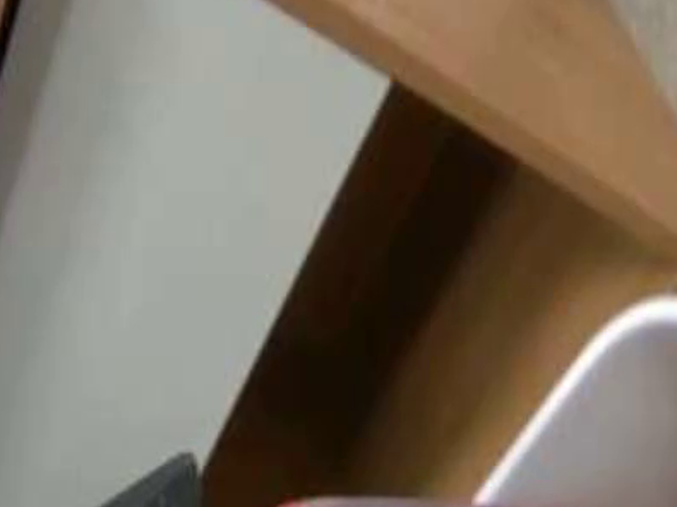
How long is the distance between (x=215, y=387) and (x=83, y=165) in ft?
0.403

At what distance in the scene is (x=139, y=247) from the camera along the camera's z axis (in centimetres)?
42.3

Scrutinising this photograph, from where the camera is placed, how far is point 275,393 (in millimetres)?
823

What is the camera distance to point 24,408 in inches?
18.10

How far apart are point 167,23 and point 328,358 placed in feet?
1.758

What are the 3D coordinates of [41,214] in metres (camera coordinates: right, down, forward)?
(-0.130, -0.012, 0.406)

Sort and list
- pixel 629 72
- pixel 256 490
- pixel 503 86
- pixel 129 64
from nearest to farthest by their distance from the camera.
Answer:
pixel 129 64 < pixel 503 86 < pixel 629 72 < pixel 256 490

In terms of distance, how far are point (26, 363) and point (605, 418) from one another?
30.3 cm

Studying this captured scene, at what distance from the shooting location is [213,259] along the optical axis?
434mm

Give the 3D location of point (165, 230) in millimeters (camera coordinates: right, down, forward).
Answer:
(-80, -7, 421)

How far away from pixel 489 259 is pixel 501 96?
0.857 ft

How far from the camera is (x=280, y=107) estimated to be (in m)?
0.399

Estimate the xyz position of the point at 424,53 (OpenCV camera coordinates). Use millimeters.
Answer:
(42, -70, 402)

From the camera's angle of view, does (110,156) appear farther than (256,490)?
No

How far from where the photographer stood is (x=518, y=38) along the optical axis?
20.01 inches

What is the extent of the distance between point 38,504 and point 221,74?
0.750ft

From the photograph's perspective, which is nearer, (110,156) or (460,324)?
(110,156)

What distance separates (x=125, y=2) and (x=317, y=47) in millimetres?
79

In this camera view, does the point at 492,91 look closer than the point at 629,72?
Yes

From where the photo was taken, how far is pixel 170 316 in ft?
1.469

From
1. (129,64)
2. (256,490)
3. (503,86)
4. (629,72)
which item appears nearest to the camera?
(129,64)

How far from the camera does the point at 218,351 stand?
1.525 ft

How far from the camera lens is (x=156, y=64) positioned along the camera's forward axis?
1.251 ft
